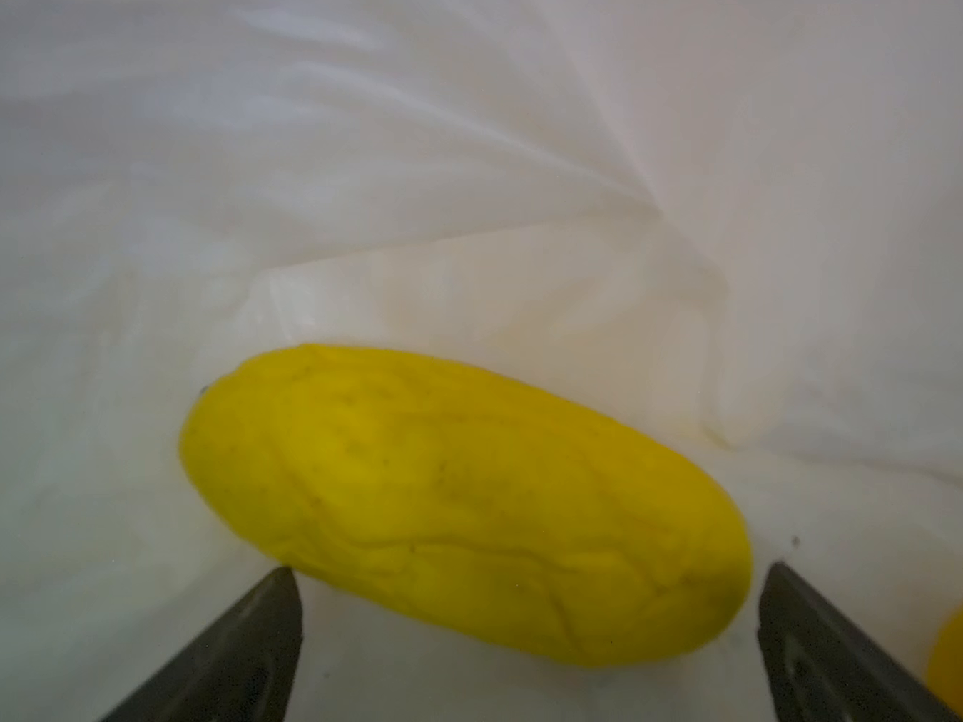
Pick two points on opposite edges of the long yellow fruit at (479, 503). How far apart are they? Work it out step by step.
True span ≈ 14.4 cm
Opposite edges: (193, 408), (746, 592)
Span in the image = sqrt((746 - 193)^2 + (592 - 408)^2) = 583 px
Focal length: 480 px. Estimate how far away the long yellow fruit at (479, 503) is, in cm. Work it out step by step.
Depth = focal length * true span / span in the image = 480 * 14.4 / 583 = 11.9 cm
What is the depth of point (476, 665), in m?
0.110
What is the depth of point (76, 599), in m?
0.112
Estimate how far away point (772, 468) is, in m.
0.148
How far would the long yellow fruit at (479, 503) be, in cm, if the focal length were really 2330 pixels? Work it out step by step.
Depth = focal length * true span / span in the image = 2330 * 14.4 / 583 = 57.6 cm
